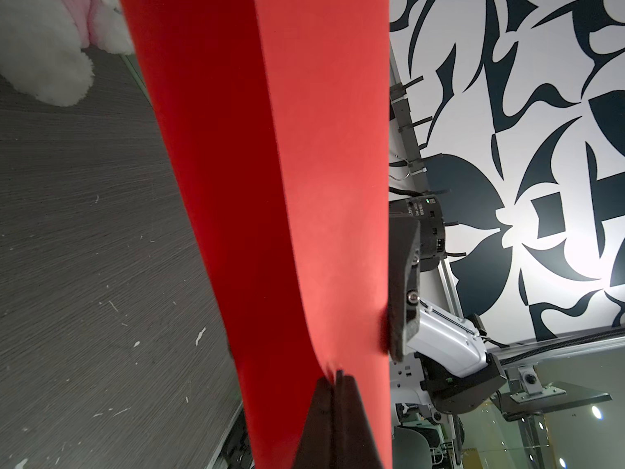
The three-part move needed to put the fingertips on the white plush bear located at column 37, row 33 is 27cm left, 13cm up and 25cm forward.
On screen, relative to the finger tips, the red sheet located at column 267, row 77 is higher.
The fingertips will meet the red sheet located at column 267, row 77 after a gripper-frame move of 1cm left, 9cm up and 1cm forward.
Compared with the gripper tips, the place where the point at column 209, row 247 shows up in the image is higher.
